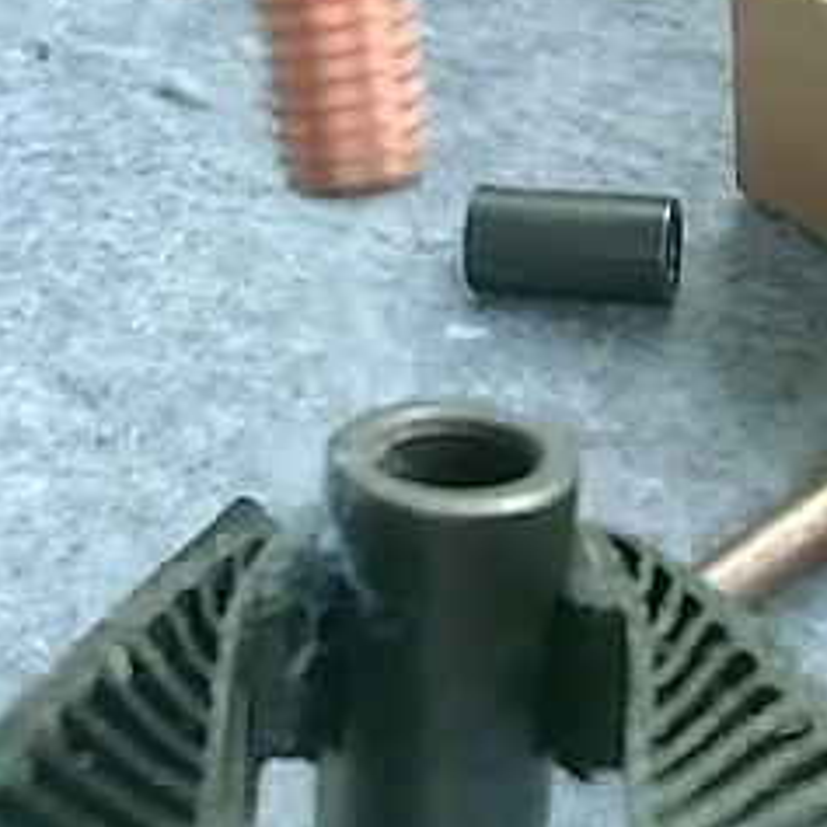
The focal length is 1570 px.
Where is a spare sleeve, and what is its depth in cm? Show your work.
Pixel: (577, 246)
Edges: (465, 239), (681, 252)
Apparent size = sqrt((681 - 465)^2 + (252 - 239)^2) = 216 px
True size: about 3.5 cm
Depth = focal length * true size / apparent size = 1570 * 3.5 / 216 = 25.4 cm
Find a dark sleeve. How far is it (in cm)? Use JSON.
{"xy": [437, 692], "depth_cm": 11.3}
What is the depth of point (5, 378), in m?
0.266
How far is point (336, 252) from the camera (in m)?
0.277
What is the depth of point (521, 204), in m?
0.259
